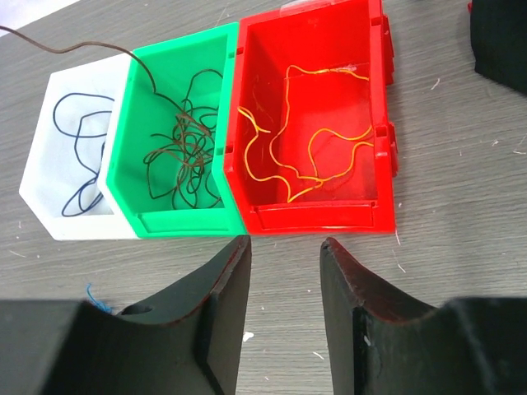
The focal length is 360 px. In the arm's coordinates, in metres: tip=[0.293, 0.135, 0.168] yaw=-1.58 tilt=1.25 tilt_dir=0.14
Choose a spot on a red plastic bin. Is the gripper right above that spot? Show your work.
Red plastic bin: pixel (317, 36)
Spot straight below the gripper: (362, 284)
Gap right in the image ≈ -0.013 m
Gap up in the image ≈ 0.205 m
Image right, in the arm's axes = (cos(yaw), sin(yaw)) = (cos(-1.58), sin(-1.58)) = (-0.009, -1.000)
Image up, in the arm's axes = (-sin(yaw), cos(yaw)) = (1.000, -0.009)
Move = gap right * image right + gap up * image up = -0.013 * (-0.009, -1.000) + 0.205 * (1.000, -0.009) = (0.205, 0.011) m
Target = tip + move = (0.293, 0.135) + (0.205, 0.011) = (0.498, 0.146) m
Length of the move = sqrt(0.205^2 + 0.011^2) = 0.205 m
Lined up (within 0.02 m)? 0.205 >= 0.02, so no
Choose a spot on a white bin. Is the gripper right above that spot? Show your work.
White bin: pixel (55, 174)
Spot straight below the gripper: (362, 284)
Gap right in the image ≈ -0.313 m
Gap up in the image ≈ 0.123 m
Image right, in the arm's axes = (cos(yaw), sin(yaw)) = (cos(-1.58), sin(-1.58)) = (-0.009, -1.000)
Image up, in the arm's axes = (-sin(yaw), cos(yaw)) = (1.000, -0.009)
Move = gap right * image right + gap up * image up = -0.313 * (-0.009, -1.000) + 0.123 * (1.000, -0.009) = (0.126, 0.312) m
Target = tip + move = (0.293, 0.135) + (0.126, 0.312) = (0.419, 0.447) m
Length of the move = sqrt(0.126^2 + 0.312^2) = 0.336 m
Lined up (within 0.02 m)? 0.336 >= 0.02, so no
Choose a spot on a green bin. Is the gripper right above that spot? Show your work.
Green bin: pixel (174, 58)
Spot straight below the gripper: (362, 284)
Gap right in the image ≈ -0.153 m
Gap up in the image ≈ 0.215 m
Image right, in the arm's axes = (cos(yaw), sin(yaw)) = (cos(-1.58), sin(-1.58)) = (-0.009, -1.000)
Image up, in the arm's axes = (-sin(yaw), cos(yaw)) = (1.000, -0.009)
Move = gap right * image right + gap up * image up = -0.153 * (-0.009, -1.000) + 0.215 * (1.000, -0.009) = (0.216, 0.151) m
Target = tip + move = (0.293, 0.135) + (0.216, 0.151) = (0.509, 0.286) m
Length of the move = sqrt(0.216^2 + 0.151^2) = 0.264 m
Lined up (within 0.02 m)? 0.264 >= 0.02, so no
